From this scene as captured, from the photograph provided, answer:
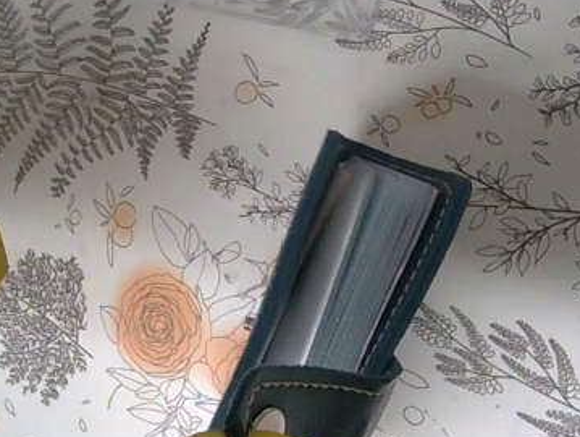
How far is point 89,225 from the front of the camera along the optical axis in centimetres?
24.5

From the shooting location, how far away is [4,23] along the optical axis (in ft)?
0.871

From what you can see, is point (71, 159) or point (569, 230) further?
point (71, 159)

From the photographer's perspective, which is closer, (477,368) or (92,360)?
(477,368)

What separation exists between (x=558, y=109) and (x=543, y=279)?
0.158 ft

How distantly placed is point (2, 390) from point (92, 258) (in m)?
0.076

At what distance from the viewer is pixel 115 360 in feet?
0.785

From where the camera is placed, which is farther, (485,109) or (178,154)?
(178,154)

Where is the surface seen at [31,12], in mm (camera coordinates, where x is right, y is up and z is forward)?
(-110, 88, 259)

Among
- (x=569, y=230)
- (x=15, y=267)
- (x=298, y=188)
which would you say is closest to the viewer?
(x=569, y=230)

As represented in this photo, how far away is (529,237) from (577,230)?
0.041 feet

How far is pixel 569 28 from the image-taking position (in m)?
0.184

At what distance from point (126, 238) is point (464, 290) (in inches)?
4.88

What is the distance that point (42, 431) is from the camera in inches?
9.93

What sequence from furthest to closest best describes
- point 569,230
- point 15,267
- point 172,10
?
point 15,267 > point 172,10 > point 569,230

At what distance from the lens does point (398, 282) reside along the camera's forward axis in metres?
0.188

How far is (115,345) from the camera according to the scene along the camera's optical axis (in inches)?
9.42

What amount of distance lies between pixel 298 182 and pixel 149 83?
0.072 metres

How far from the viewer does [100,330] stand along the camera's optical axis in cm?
24.2

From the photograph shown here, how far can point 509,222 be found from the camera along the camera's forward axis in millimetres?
189

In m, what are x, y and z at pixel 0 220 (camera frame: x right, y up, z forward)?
(-0.126, -0.001, 0.263)

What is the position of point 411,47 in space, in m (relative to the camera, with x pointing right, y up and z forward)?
(0.037, 0.053, 0.201)
